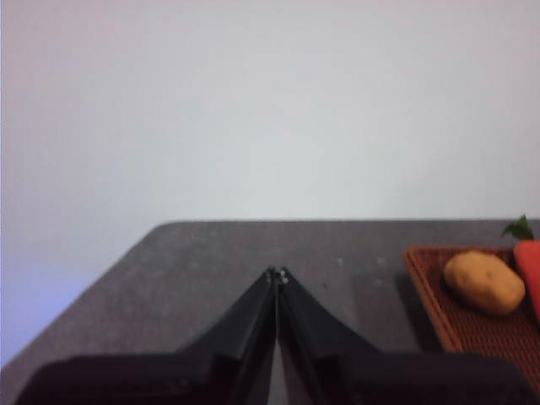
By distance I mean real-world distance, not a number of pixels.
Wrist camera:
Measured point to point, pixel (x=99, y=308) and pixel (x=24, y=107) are 18.4 in apart.
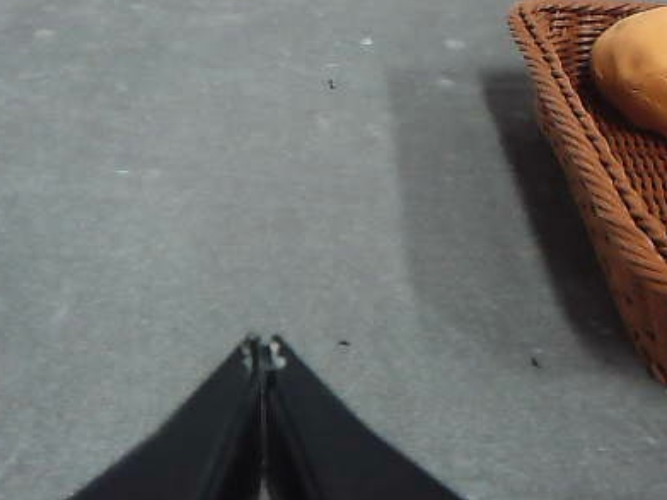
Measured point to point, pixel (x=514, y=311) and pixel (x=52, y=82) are 12.5 in apart.
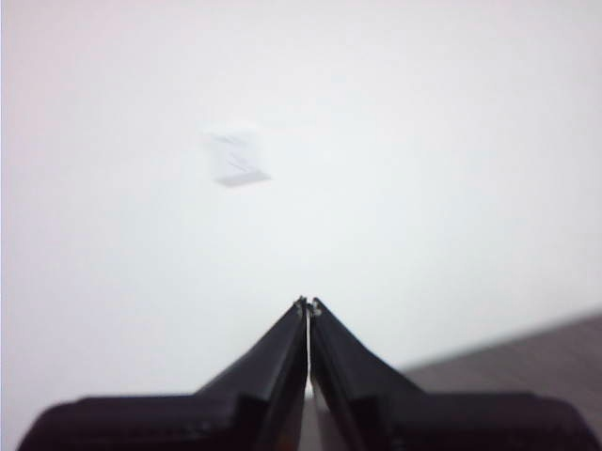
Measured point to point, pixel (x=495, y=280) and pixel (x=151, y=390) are 28.6 in apart.
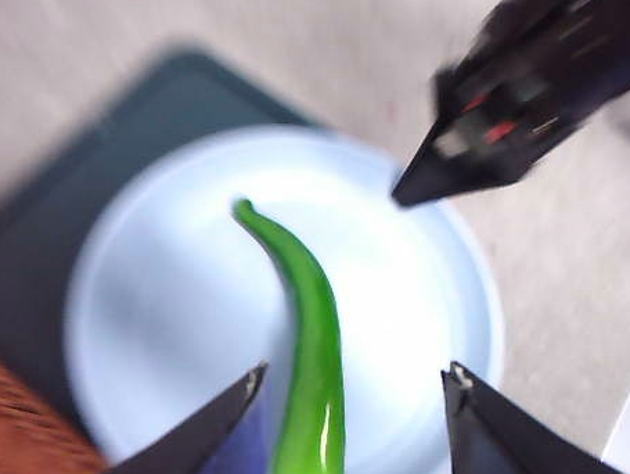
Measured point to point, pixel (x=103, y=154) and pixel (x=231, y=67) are 4.7 in apart.
